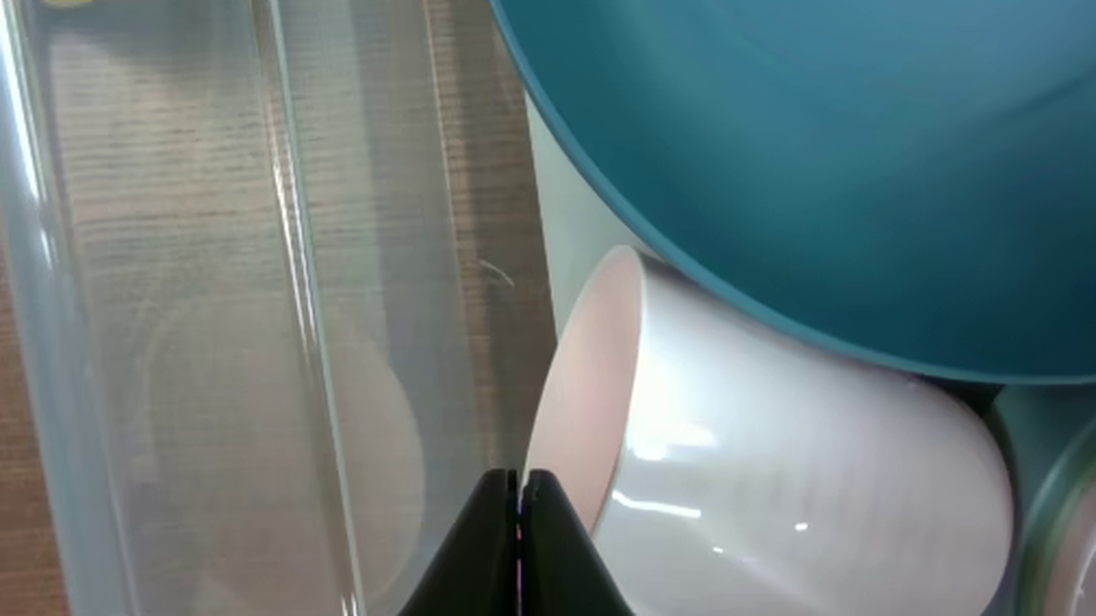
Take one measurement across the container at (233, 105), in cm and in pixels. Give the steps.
Real size ~ 15.5 cm
Opposite edges: (11, 279), (531, 180)
Size in pixels = sqrt((531 - 11)**2 + (279 - 180)**2) = 529 px
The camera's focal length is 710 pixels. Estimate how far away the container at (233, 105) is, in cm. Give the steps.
Distance from the camera = focal length * real size / size in pixels = 710 * 15.5 / 529 = 20.8 cm
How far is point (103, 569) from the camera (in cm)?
21.2
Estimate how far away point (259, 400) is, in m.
0.204
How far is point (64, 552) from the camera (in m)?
0.212
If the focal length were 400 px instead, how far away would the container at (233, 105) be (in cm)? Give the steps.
Distance from the camera = focal length * real size / size in pixels = 400 * 15.5 / 529 = 11.7 cm
